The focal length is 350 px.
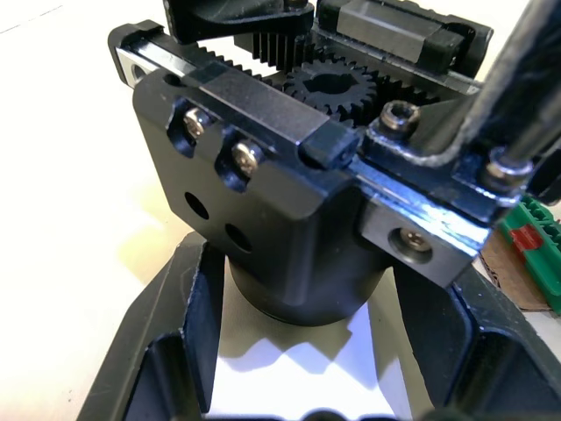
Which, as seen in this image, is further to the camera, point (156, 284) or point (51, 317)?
point (51, 317)

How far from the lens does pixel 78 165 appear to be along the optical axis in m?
0.13

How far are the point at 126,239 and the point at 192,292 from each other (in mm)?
57

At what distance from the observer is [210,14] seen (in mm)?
65

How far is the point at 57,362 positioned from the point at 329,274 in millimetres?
72

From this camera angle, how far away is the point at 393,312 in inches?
3.83

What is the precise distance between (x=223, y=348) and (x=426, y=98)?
75mm

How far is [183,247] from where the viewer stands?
0.240 feet

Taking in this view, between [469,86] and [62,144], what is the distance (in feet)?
0.48

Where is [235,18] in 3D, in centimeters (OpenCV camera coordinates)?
(-0.9, -3.7, 6.6)

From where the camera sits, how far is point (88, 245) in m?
0.11

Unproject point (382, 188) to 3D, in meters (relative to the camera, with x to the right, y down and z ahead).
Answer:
(0.016, -0.003, 0.052)

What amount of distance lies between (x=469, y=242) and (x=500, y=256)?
78mm

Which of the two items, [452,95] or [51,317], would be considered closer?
[452,95]

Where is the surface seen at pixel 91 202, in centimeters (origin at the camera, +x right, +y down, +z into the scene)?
(-6.5, -0.2, 11.9)

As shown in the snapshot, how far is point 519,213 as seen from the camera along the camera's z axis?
11.2 centimetres

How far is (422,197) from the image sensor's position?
5.1cm

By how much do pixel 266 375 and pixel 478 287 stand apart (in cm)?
5.3

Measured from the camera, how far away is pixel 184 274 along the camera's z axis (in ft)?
0.22

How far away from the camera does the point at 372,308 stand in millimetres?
98
